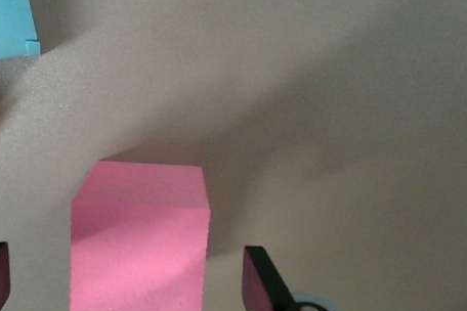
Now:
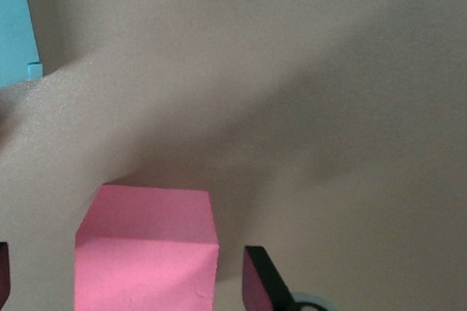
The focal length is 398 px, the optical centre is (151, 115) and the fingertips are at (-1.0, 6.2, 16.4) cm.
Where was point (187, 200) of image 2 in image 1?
[181, 174]
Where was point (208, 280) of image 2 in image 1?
[200, 245]
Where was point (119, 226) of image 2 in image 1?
[114, 195]
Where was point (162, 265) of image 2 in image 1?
[155, 231]
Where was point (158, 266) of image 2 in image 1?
[152, 231]
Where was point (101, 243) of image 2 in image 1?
[97, 211]
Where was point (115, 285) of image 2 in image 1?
[109, 251]
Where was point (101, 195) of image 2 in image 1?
[97, 170]
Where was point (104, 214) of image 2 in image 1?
[100, 185]
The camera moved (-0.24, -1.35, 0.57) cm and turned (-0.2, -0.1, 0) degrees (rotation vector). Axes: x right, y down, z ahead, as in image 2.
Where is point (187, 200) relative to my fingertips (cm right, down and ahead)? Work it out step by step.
In image 1: (181, 174)
Lens distortion: small
Without the rotation = (181, 174) rotated by (0.2, 0.1, 0) degrees = (182, 173)
Parallax in y = 173 - 200 = -27 px
Pixels from centre = 173 - 115 = 58 px
Depth = (focal length * move down - pixels from centre * move ahead) / parallax = (398 * (-1.35) - 58 * 0.57) / (-27) = (-537.3 - 33.06) / (-27) = -570.36 / (-27) = 21.1 cm
Right of the camera = (x - centre x) * depth / focal length = (187 - 151) * 21.1 / 398 = 1.9 cm
Down from the camera = (y - centre y) * depth / focal length = (200 - 115) * 21.1 / 398 = 4.5 cm
Offset = (right, down, depth) - fingertips = (1.9, 4.5, 21.1) - (-1.0, 6.2, 16.4) = (2.9, -1.7, 4.7) cm
If I closed now, would that point be between the fingertips? no
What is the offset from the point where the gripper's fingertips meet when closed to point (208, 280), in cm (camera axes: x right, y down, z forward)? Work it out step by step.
In image 1: (200, 245)
Lens distortion: small
Without the rotation = (200, 245) rotated by (0.2, 0.1, 0) degrees = (201, 243)
Parallax in y = 243 - 280 = -37 px
Pixels from centre = 243 - 115 = 128 px
Depth = (focal length * move down - pixels from centre * move ahead) / parallax = (398 * (-1.35) - 128 * 0.57) / (-37) = (-537.3 - 72.96) / (-37) = -610.26 / (-37) = 16.5 cm
Right of the camera = (x - centre x) * depth / focal length = (208 - 151) * 16.5 / 398 = 2.4 cm
Down from the camera = (y - centre y) * depth / focal length = (280 - 115) * 16.5 / 398 = 6.8 cm
Offset = (right, down, depth) - fingertips = (2.4, 6.8, 16.5) - (-1.0, 6.2, 16.4) = (3.4, 0.6, 0.1) cm
If I closed now, would that point be between the fingertips? maybe
